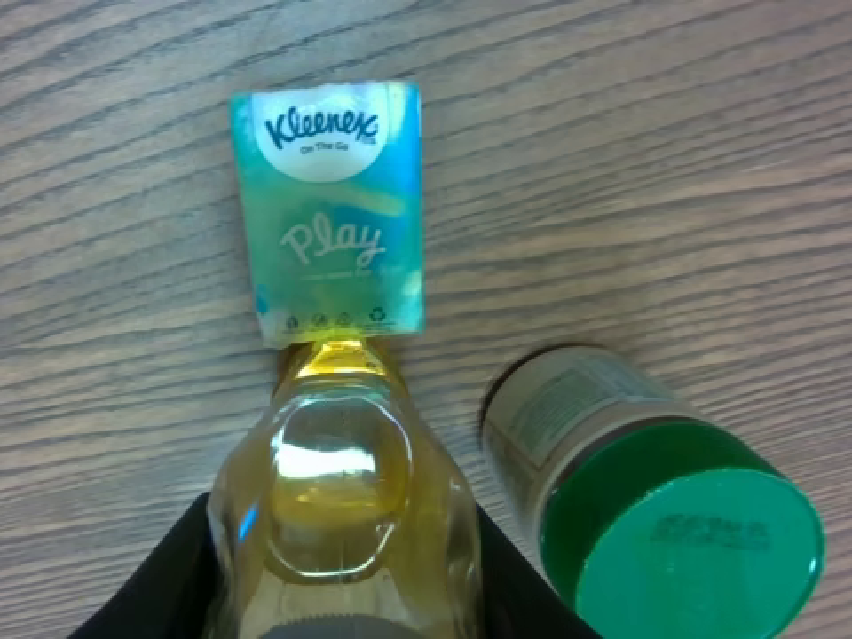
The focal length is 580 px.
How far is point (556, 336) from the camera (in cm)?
21.3
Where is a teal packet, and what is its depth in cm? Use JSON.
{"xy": [323, 139], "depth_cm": 15.8}
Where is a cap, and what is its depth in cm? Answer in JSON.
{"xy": [684, 531], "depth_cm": 13.7}
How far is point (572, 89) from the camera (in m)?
0.186
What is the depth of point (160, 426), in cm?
20.9
